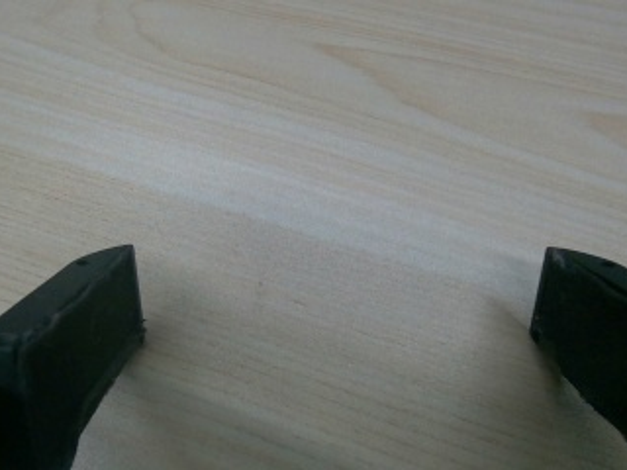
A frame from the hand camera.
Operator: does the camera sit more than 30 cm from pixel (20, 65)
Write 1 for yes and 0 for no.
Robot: 0
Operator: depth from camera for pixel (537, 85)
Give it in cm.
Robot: Around 14.1 cm.
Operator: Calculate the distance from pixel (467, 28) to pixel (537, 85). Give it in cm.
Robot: Approximately 3.3 cm.
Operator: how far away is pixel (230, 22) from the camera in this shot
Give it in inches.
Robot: It's roughly 5.9 in from the lens.
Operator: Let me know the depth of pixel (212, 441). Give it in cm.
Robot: Maybe 8.8 cm.
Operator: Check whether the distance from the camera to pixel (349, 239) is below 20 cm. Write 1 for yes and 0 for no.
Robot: 1
